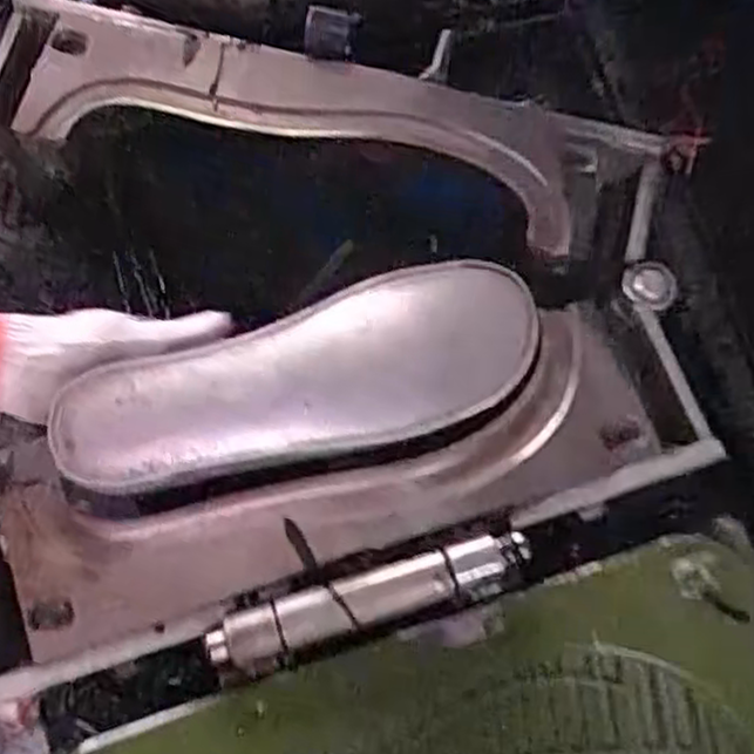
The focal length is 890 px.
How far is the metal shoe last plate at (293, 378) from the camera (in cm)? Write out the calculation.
Edge pixels: (54, 462), (537, 316)
Real span ≈ 25.6 cm
Apparent span = sqrt((537 - 54)^2 + (462 - 316)^2) = 505 px
Depth = focal length * real span / apparent span = 890 * 25.6 / 505 = 45.1 cm
